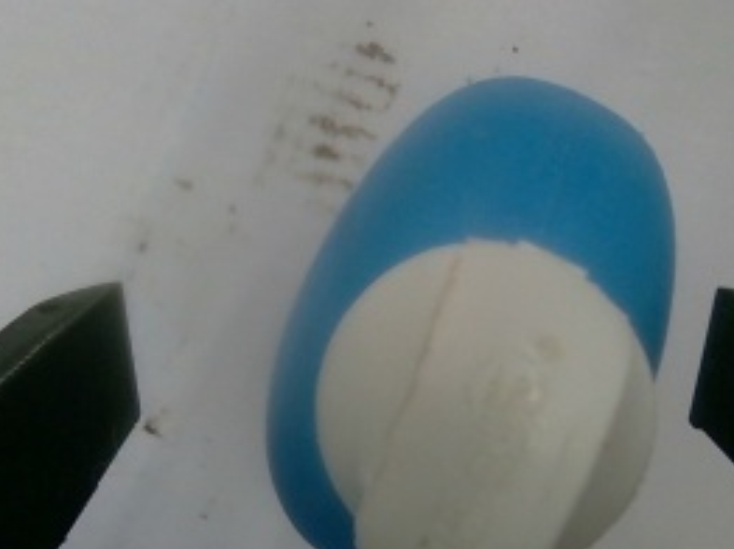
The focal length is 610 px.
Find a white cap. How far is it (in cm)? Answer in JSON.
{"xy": [486, 393], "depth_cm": 5.2}
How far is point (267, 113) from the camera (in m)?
0.251
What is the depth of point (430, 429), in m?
0.052
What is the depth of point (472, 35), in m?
0.243
